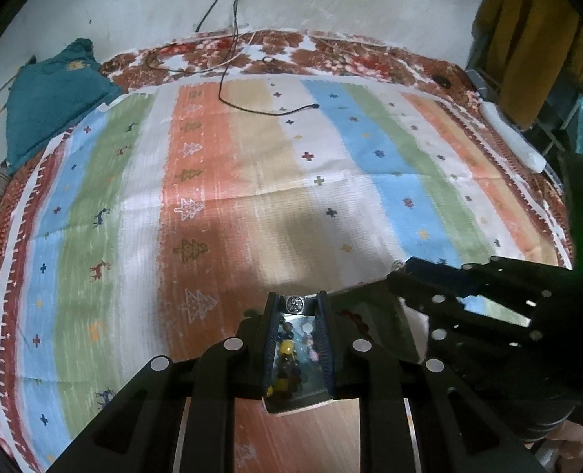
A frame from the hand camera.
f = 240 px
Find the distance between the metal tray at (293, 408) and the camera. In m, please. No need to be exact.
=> 0.15 metres
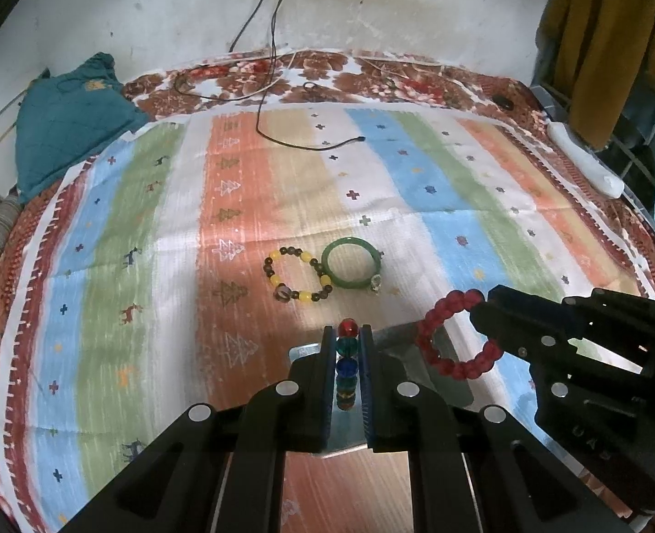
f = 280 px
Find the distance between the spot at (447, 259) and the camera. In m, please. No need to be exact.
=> 0.36 metres
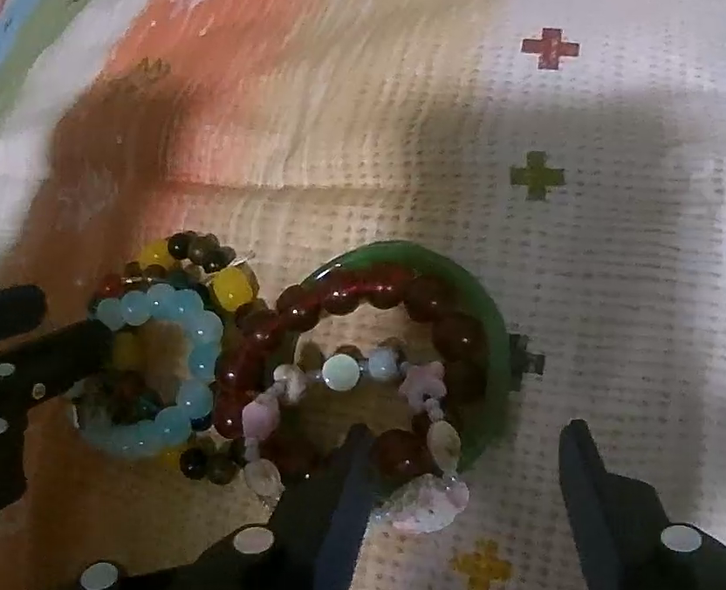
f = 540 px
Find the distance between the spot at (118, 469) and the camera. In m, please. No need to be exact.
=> 0.16 metres
